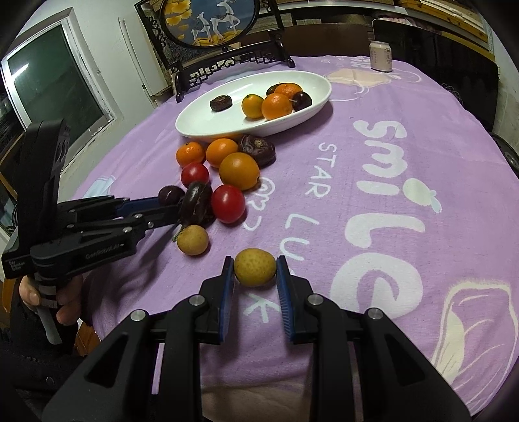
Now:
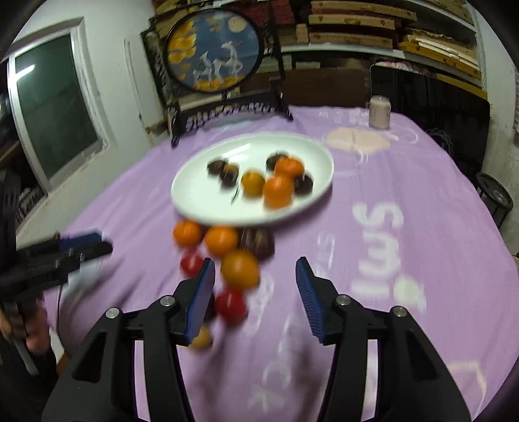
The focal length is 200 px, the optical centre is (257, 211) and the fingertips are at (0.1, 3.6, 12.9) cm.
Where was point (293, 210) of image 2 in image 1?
[292, 120]
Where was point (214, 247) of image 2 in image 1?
[214, 155]
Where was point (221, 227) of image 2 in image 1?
[221, 138]
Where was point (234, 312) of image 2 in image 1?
[231, 209]
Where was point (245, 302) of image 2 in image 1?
[243, 198]
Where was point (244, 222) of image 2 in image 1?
[243, 131]
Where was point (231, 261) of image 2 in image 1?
[229, 159]
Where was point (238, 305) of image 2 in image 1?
[235, 200]
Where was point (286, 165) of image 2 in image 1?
[284, 87]
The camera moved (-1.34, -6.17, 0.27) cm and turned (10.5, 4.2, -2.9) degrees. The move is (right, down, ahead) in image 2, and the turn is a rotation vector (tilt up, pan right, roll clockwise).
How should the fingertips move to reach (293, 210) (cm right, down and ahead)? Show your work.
Same point in image 1: (292, 120)
Lens distortion: too large to triangulate
Estimated depth ≈ 21.4 cm
Right of the camera = (x - centre x) * depth / focal length = (293 - 257) * 21.4 / 200 = 3.9 cm
Down from the camera = (y - centre y) * depth / focal length = (210 - 211) * 21.4 / 200 = -0.1 cm
Offset = (right, down, depth) - fingertips = (3.9, -0.1, 21.4) - (0.1, 3.6, 12.9) = (3.8, -3.7, 8.5) cm
Between the fingers? no
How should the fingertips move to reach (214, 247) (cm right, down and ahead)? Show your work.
Same point in image 1: (214, 155)
Lens distortion: small
With the camera's turn undone = (214, 155) rotated by (-10.5, -4.2, 2.9) degrees = (202, 190)
Shift in y = 190 - 247 = -57 px
Pixels from centre = 190 - 211 = -21 px
Depth = (focal length * move down - pixels from centre * move ahead) / shift = (200 * (-6.17) - (-21) * 0.27) / (-57) = (-1234 - (-5.67)) / (-57) = -1228.33 / (-57) = 21.5 cm
Right of the camera = (x - centre x) * depth / focal length = (214 - 257) * 21.5 / 200 = -4.6 cm
Down from the camera = (y - centre y) * depth / focal length = (247 - 211) * 21.5 / 200 = 3.9 cm
Offset = (right, down, depth) - fingertips = (-4.6, 3.9, 21.5) - (0.1, 3.6, 12.9) = (-4.7, 0.3, 8.6) cm
Between the fingers? no
